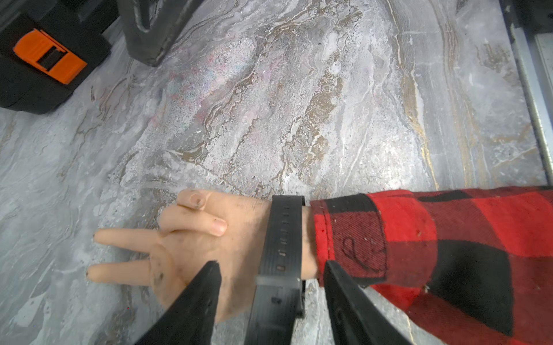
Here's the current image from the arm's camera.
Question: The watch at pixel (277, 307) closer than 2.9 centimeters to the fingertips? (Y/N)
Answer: Y

